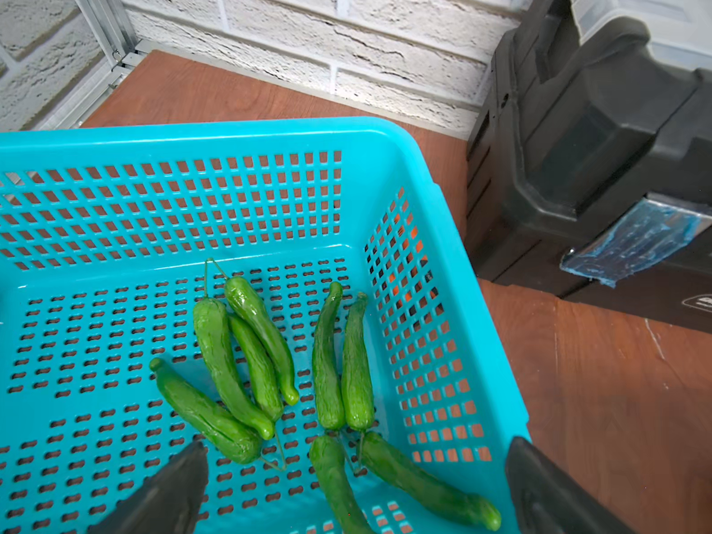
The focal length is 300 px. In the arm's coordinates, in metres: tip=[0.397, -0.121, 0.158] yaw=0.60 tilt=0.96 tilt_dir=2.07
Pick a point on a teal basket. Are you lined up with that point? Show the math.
Teal basket: pixel (214, 139)
Going straight down, the gripper lands at: (335, 447)
Error right in the picture: about -0.089 m
Error up in the picture: about 0.164 m
Picture right, in the arm's axes = (cos(yaw), sin(yaw)) = (cos(0.60), sin(0.60)) = (0.825, 0.565)
Picture up, in the arm's axes = (-sin(yaw), cos(yaw)) = (-0.565, 0.825)
Move = error right * picture right + error up * picture up = -0.089 * (0.825, 0.565) + 0.164 * (-0.565, 0.825) = (-0.166, 0.085) m
Target = tip + move = (0.397, -0.121) + (-0.166, 0.085) = (0.231, -0.036) m
Distance to move = sqrt((-0.166)^2 + 0.085^2) = 0.186 m
Lined up (within 0.02 m)? 0.186 >= 0.02, so no
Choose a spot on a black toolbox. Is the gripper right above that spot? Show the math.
Black toolbox: pixel (636, 139)
Going straight down, the gripper lands at: (335, 447)
Error right in the picture: about 0.139 m
Error up in the picture: about 0.128 m
Picture right, in the arm's axes = (cos(yaw), sin(yaw)) = (cos(0.60), sin(0.60)) = (0.825, 0.565)
Picture up, in the arm's axes = (-sin(yaw), cos(yaw)) = (-0.565, 0.825)
Move = error right * picture right + error up * picture up = 0.139 * (0.825, 0.565) + 0.128 * (-0.565, 0.825) = (0.042, 0.184) m
Target = tip + move = (0.397, -0.121) + (0.042, 0.184) = (0.439, 0.063) m
Distance to move = sqrt(0.042^2 + 0.184^2) = 0.189 m
Lined up (within 0.02 m)? 0.189 >= 0.02, so no
